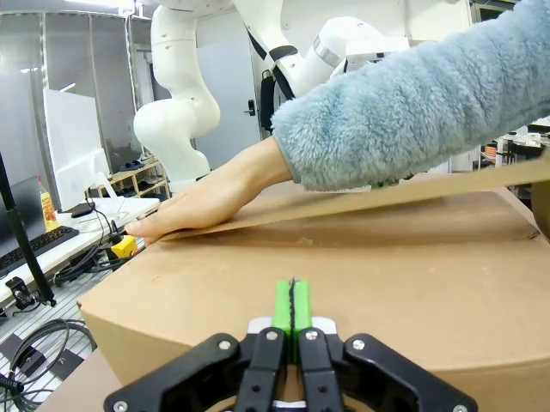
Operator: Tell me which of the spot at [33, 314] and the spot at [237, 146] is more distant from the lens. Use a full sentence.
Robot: Checking the spot at [33, 314] against the spot at [237, 146], the farther from the camera turns out to be the spot at [237, 146].
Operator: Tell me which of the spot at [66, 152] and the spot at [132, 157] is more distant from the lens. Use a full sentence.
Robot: Checking the spot at [66, 152] against the spot at [132, 157], the farther from the camera turns out to be the spot at [132, 157].
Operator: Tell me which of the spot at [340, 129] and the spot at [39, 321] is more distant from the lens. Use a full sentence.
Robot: Checking the spot at [340, 129] against the spot at [39, 321], the farther from the camera turns out to be the spot at [39, 321].
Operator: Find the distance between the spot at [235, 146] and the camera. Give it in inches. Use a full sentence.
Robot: The photo places the spot at [235, 146] at a depth of 158.4in.
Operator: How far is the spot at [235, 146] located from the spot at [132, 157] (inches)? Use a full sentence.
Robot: Measured in 3D, the distance from the spot at [235, 146] to the spot at [132, 157] is 54.5in.
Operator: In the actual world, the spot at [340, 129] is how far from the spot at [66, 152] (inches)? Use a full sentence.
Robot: The actual distance between the spot at [340, 129] and the spot at [66, 152] is close to 35.7in.
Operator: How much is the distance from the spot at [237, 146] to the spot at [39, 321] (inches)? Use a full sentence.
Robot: The distance from the spot at [237, 146] to the spot at [39, 321] is 144.7in.
